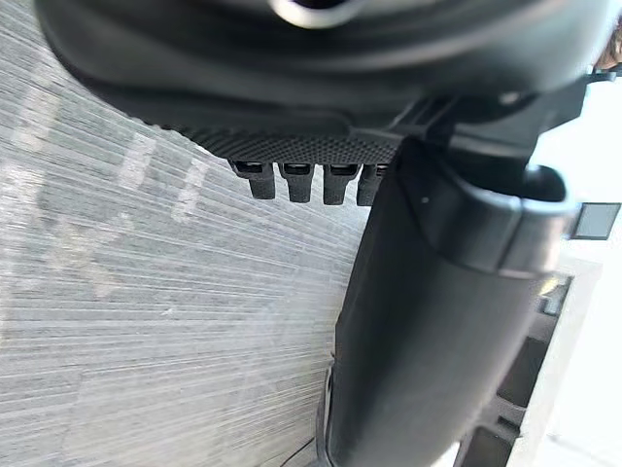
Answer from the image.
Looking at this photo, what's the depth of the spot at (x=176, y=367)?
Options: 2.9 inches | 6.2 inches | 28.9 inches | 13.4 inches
28.9 inches
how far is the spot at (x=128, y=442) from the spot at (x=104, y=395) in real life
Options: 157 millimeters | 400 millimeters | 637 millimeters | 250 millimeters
157 millimeters
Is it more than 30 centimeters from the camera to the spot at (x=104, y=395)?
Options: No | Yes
Yes
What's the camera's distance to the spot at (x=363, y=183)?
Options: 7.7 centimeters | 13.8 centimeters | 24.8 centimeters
13.8 centimeters
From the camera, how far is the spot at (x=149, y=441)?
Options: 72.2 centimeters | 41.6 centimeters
72.2 centimeters
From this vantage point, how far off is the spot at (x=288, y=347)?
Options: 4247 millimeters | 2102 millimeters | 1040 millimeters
1040 millimeters
